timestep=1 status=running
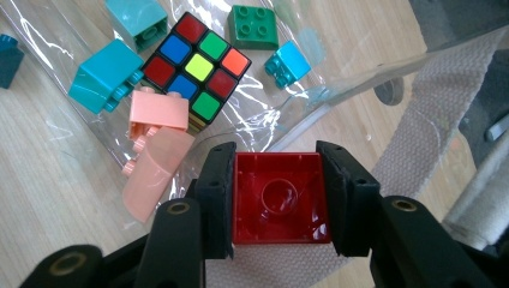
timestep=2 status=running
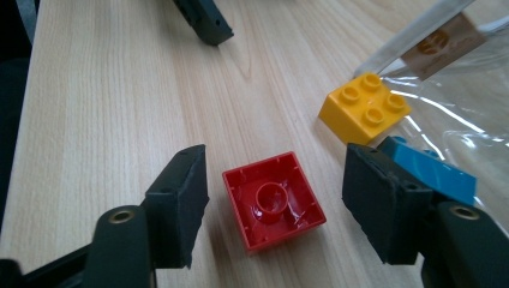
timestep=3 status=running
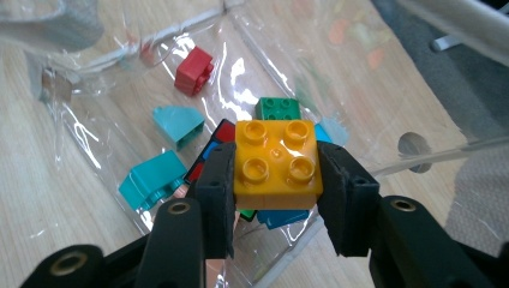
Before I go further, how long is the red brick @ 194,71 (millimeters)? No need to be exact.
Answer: 41
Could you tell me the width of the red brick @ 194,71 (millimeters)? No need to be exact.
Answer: 26
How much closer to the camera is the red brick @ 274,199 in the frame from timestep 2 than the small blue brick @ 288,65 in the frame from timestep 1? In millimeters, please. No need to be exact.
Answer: 112
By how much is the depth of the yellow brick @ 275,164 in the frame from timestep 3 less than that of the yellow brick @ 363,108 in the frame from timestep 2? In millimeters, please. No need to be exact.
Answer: 45
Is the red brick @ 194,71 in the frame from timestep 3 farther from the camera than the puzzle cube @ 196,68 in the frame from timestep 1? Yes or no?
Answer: yes
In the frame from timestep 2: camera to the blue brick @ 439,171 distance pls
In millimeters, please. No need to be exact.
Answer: 101
